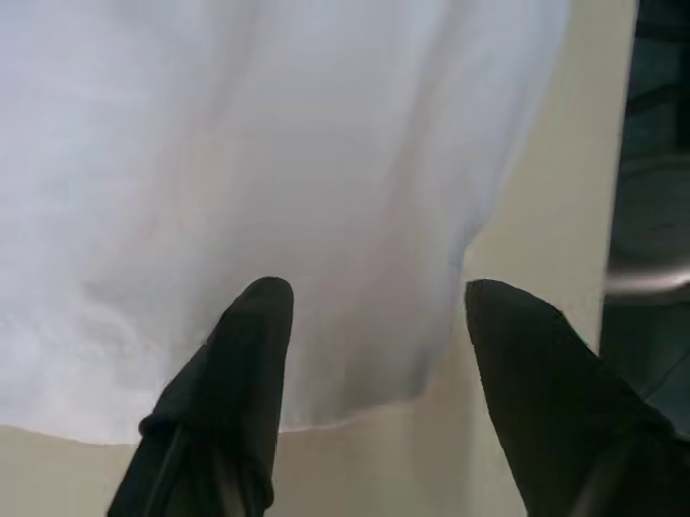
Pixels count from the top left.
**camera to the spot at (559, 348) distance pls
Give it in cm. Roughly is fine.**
7

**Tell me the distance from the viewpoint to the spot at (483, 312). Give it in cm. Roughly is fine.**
9

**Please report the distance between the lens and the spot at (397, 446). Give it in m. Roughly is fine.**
0.11

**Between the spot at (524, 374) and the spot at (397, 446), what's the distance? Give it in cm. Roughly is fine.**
5

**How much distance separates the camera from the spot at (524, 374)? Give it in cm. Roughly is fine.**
7

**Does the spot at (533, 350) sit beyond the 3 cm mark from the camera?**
Yes

